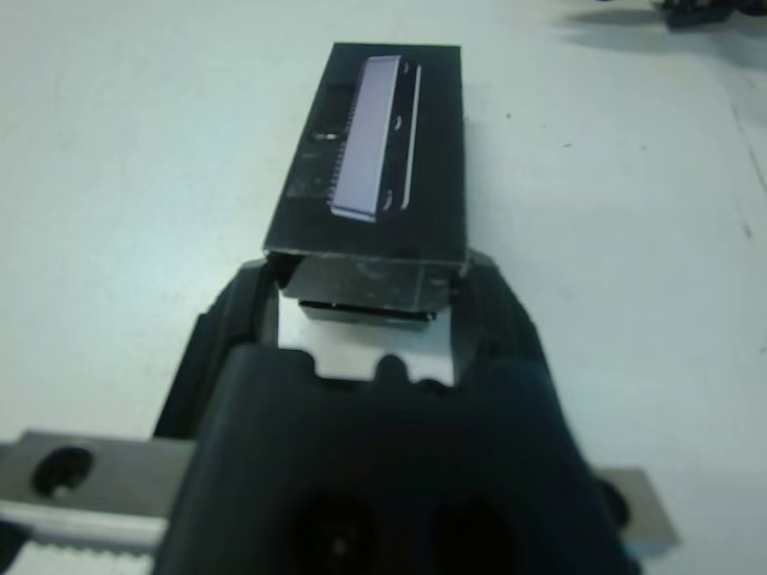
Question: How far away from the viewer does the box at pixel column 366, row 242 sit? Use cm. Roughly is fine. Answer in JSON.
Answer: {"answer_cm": 10}

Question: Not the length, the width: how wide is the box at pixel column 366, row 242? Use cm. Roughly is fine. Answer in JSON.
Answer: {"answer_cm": 5}

